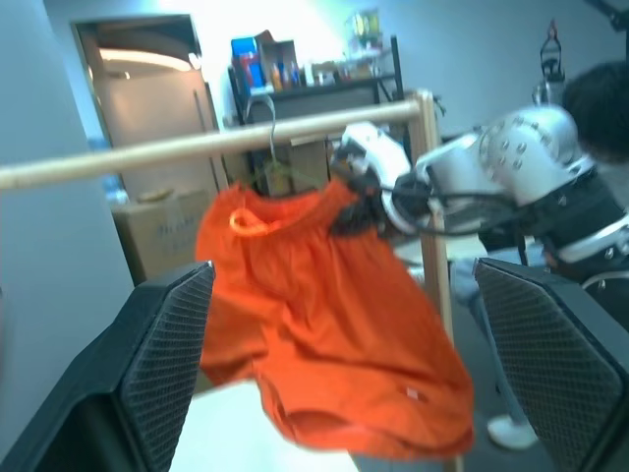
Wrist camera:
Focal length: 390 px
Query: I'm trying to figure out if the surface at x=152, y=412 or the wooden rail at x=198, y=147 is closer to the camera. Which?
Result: The surface at x=152, y=412.
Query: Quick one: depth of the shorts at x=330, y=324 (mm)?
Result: 457 mm.
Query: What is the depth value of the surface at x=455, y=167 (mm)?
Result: 338 mm.
